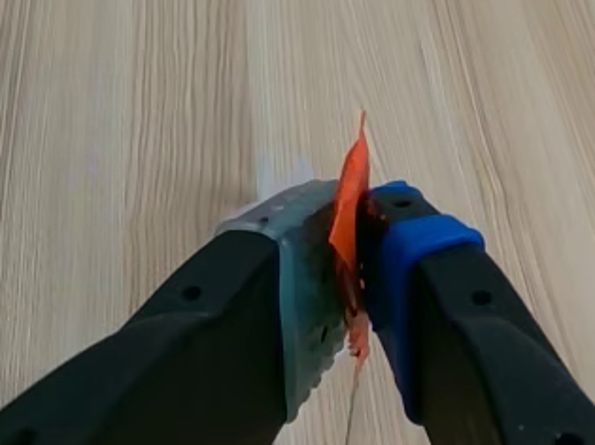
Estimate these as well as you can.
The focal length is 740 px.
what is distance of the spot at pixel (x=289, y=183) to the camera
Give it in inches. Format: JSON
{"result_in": 20.2}
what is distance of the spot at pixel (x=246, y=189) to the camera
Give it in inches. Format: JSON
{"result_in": 19.9}
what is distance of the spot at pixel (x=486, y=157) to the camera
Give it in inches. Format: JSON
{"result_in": 21.6}
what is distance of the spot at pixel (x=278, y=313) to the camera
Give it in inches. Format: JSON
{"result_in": 4.1}
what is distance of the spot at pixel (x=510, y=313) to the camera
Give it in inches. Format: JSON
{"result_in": 3.3}
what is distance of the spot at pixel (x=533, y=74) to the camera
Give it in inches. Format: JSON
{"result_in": 23.5}
